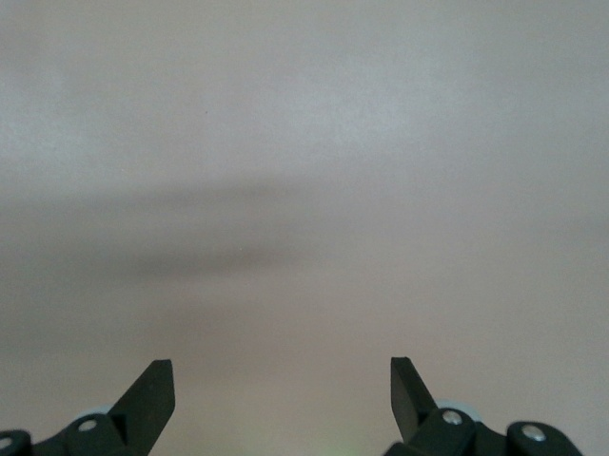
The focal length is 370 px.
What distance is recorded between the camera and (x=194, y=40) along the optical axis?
0.524 m

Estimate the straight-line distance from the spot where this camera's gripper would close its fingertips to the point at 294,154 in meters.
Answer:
0.437

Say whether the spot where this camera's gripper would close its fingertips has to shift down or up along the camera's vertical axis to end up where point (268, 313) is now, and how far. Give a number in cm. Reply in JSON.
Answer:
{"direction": "down", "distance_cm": 8.3}

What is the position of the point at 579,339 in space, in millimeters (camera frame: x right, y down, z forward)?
(480, 194, 641)

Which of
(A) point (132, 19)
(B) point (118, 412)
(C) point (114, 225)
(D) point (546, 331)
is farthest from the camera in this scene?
(D) point (546, 331)

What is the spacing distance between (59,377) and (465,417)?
0.746 meters

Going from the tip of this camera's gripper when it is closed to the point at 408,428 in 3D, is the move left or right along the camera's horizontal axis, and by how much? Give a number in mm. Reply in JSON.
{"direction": "right", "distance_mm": 45}

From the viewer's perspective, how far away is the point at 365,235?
0.595 m

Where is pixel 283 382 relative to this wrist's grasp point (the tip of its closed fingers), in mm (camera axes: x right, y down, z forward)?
(-31, 212, 487)

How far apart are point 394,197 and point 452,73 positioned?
0.199 metres

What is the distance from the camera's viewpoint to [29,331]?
2.032 feet

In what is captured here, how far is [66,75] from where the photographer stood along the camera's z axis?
53.1 cm

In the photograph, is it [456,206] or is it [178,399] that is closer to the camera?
[456,206]

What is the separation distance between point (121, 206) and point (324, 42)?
0.397 metres

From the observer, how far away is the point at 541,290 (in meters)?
0.620

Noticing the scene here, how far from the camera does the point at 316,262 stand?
605 mm

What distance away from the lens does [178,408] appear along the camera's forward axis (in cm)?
65.2

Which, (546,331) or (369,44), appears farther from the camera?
(546,331)

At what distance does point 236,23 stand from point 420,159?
33.5cm

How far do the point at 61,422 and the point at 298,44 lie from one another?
75.7cm

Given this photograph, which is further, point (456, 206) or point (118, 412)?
point (456, 206)

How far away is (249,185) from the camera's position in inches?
22.61

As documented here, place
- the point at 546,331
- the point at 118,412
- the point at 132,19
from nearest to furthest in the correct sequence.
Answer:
the point at 118,412, the point at 132,19, the point at 546,331

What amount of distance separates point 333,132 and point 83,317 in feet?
1.692

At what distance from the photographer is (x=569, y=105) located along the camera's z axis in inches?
21.69

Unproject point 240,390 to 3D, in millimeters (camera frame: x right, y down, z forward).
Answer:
(-119, 288, 652)

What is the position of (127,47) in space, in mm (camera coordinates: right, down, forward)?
(-257, -262, 525)
